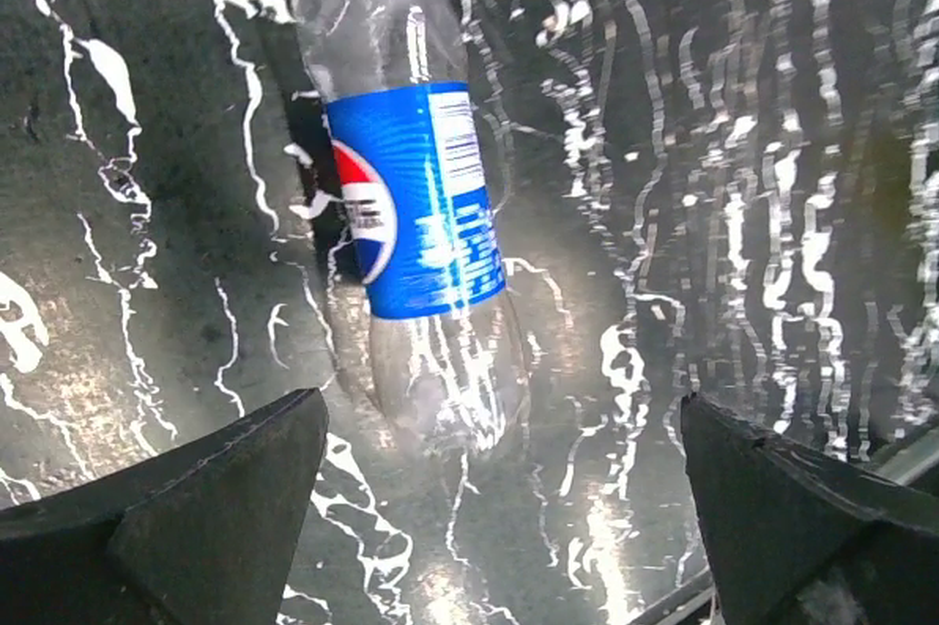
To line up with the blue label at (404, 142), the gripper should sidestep left.
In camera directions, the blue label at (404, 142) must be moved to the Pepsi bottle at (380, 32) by 1.7cm left, 5.7cm up and 4.4cm forward.
